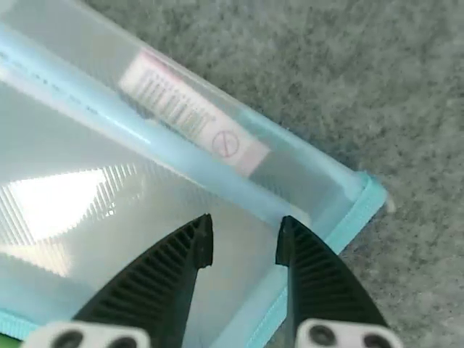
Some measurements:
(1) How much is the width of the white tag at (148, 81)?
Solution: Roughly 0.7 inches
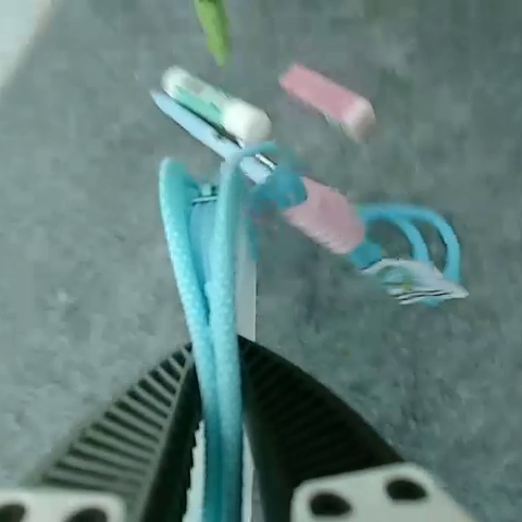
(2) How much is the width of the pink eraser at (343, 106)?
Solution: Roughly 0.6 inches
